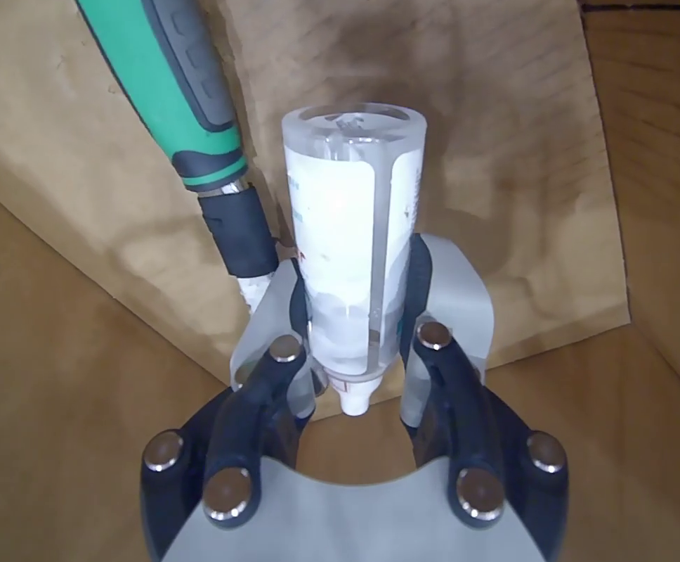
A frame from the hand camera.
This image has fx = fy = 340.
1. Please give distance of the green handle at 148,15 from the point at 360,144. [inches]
2.5 inches
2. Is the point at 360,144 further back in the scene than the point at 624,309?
no
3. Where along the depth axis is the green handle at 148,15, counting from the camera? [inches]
3.2 inches
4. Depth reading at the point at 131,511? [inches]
6.1 inches
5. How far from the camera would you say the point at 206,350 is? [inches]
7.8 inches
